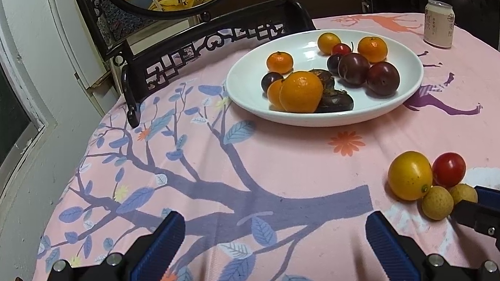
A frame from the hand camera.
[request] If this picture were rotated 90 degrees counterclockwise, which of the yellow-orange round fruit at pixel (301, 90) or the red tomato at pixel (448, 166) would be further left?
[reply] the yellow-orange round fruit
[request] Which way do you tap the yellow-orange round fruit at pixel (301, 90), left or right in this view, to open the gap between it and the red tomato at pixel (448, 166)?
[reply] left
